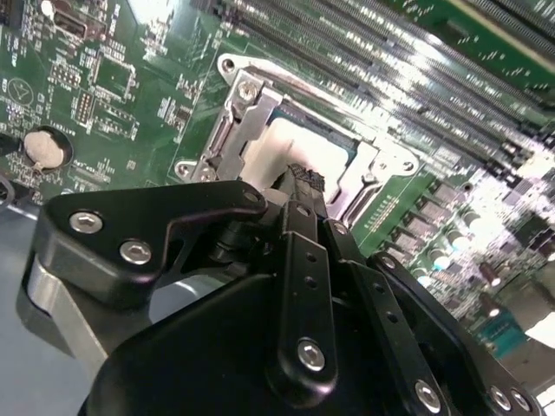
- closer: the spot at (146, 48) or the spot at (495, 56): The spot at (495, 56)
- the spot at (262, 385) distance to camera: 6.0 cm
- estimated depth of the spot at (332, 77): 14.5 cm
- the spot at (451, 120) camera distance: 14.9 cm
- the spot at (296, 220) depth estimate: 11.1 cm
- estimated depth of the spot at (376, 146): 15.6 cm
